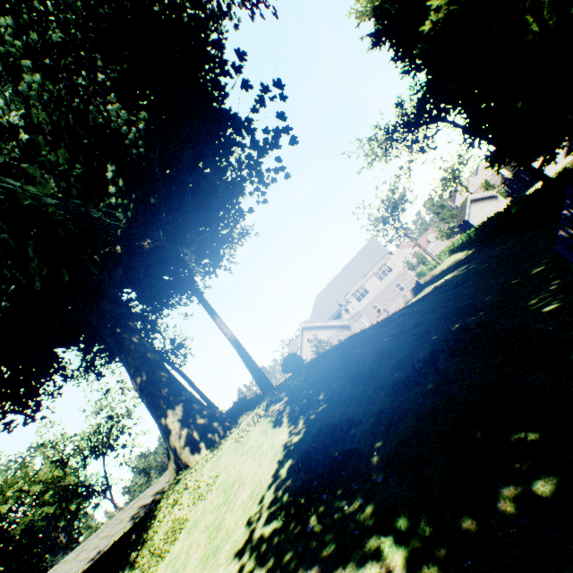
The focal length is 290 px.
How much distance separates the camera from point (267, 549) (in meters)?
4.96

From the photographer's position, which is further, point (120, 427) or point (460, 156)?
point (460, 156)

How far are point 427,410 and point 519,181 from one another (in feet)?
187

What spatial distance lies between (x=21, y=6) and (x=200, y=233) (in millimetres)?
11495

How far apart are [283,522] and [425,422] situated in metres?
3.22

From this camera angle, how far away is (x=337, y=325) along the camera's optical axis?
3981 centimetres

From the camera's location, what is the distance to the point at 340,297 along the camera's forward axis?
47094 mm

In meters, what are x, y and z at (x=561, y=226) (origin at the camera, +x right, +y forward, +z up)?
(4.79, 4.99, 1.04)

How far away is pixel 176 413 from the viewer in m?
14.1

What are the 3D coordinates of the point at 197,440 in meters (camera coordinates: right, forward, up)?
(-4.25, 13.66, -7.32)

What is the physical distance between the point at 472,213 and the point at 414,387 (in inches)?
1938

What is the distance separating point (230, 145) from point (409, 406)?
12.9m

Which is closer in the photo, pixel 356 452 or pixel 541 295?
pixel 356 452

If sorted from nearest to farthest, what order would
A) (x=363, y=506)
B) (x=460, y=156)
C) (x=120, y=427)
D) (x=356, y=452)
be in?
1. (x=363, y=506)
2. (x=356, y=452)
3. (x=120, y=427)
4. (x=460, y=156)

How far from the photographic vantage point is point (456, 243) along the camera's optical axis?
48.7 metres

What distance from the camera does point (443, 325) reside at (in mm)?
8820

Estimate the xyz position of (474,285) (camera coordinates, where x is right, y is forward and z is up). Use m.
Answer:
(9.86, 15.05, 0.07)

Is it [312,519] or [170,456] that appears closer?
[312,519]

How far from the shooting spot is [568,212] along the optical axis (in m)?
5.76

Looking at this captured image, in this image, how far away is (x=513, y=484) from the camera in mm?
2881

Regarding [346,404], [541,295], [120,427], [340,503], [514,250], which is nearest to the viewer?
[340,503]

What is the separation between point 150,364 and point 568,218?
16.5m

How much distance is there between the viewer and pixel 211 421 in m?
14.2
